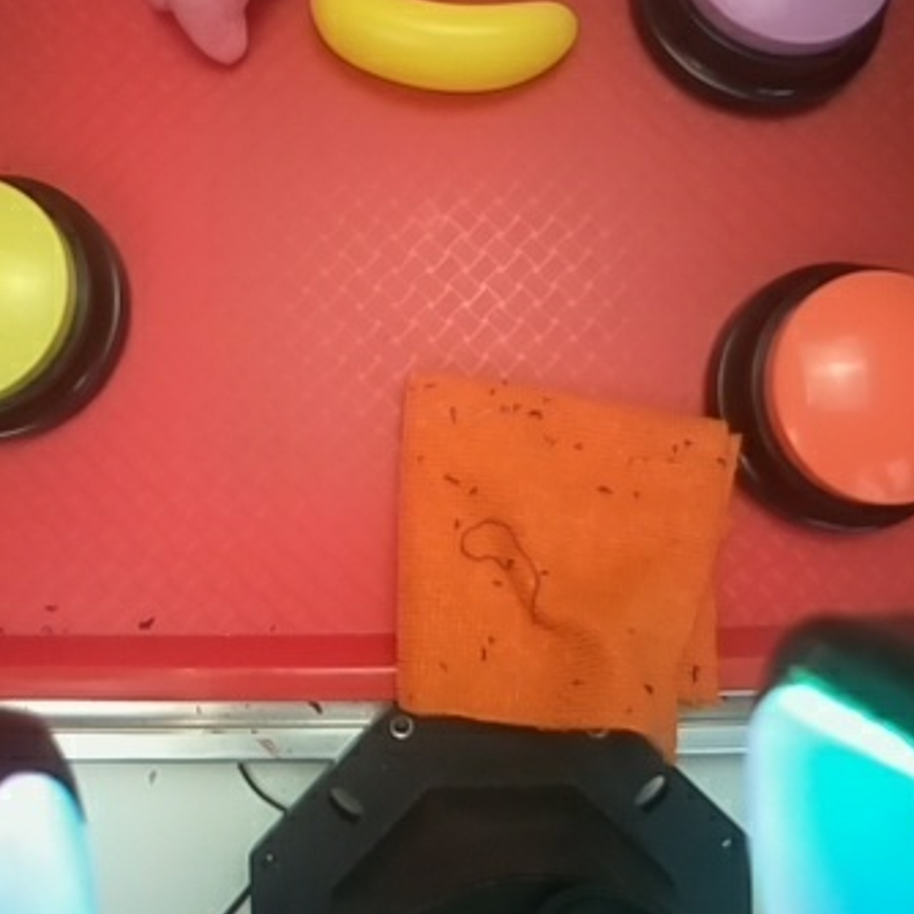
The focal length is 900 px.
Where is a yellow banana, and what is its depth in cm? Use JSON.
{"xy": [440, 34], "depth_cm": 28.7}
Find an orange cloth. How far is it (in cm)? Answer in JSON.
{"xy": [557, 555], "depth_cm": 27.3}
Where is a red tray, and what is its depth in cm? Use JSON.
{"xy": [276, 372], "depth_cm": 29.6}
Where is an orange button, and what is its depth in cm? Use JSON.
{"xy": [874, 383], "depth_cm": 26.6}
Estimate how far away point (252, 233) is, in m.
0.300
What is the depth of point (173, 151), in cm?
30.3
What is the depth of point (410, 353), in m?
0.297
